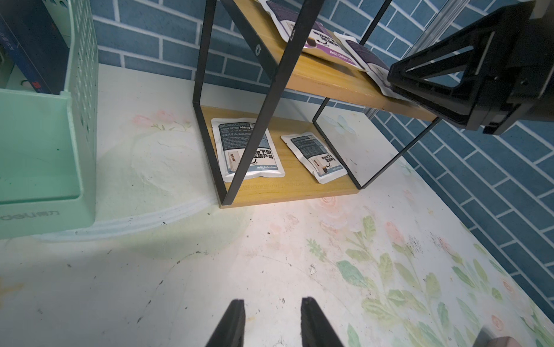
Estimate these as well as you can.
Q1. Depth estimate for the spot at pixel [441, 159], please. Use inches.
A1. 24.4

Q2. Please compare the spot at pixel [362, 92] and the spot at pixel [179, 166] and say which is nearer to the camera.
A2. spot at pixel [362, 92]

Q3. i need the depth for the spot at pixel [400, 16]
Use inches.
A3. 22.1

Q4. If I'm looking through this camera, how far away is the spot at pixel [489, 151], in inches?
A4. 21.2

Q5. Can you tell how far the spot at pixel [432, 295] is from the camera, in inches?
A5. 12.7

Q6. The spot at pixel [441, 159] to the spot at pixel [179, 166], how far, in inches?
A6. 28.5

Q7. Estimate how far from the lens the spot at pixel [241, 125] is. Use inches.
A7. 13.0

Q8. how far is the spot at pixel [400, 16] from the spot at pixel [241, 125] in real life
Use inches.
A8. 21.6

